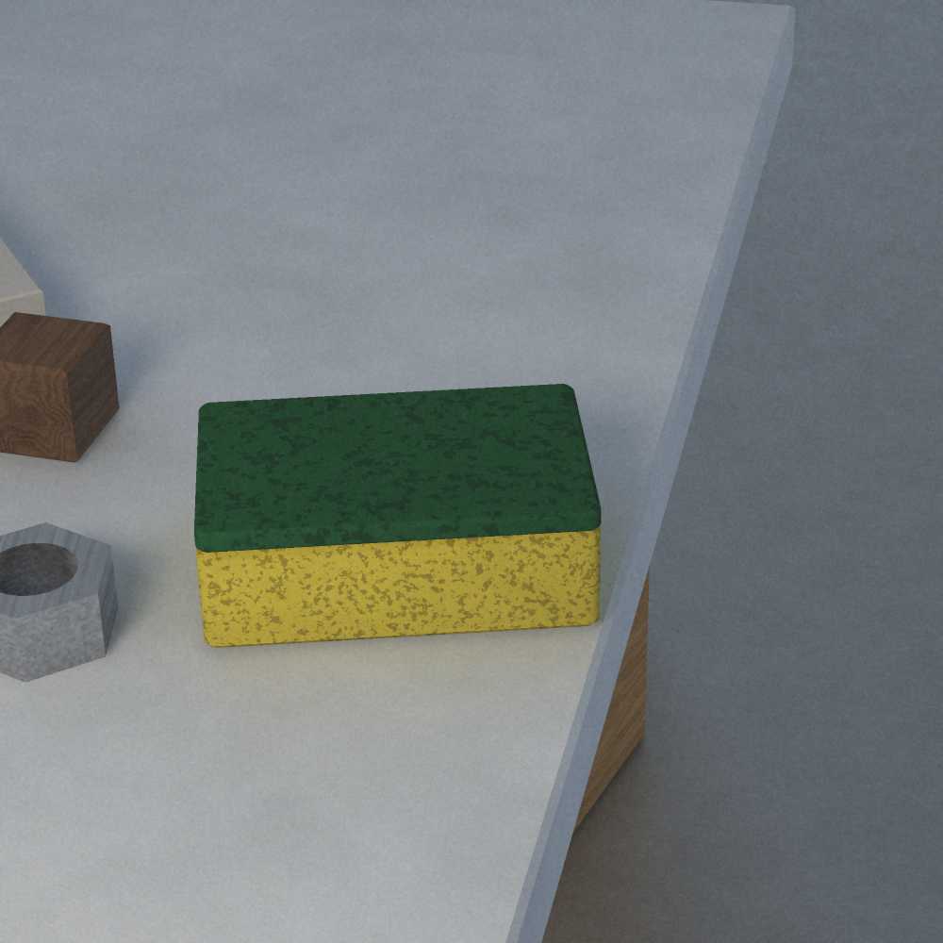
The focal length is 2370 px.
**Question:** What depth does the camera see the surface at <533, 500> at in cm?
**Answer:** 61.3 centimeters

**Question:** The nut seen at <54, 601> is how far from the camera in cm?
**Answer:** 60.6 centimeters

**Question:** Tell me the distance from the viewpoint to the cube seen at <55, 386>. Report lengths in cm.
**Answer:** 68.8 centimeters

**Question:** What distance is the sponge seen at <395, 516> from the camera at in cm?
**Answer:** 60.7 centimeters

**Question:** What is the depth value of the surface at <292, 620> in cm?
**Answer:** 61.8 centimeters

**Question:** Now find how far the surface at <220, 458> is from the nut seen at <54, 601>. Report lengths in cm.
**Answer:** 6.0 centimeters

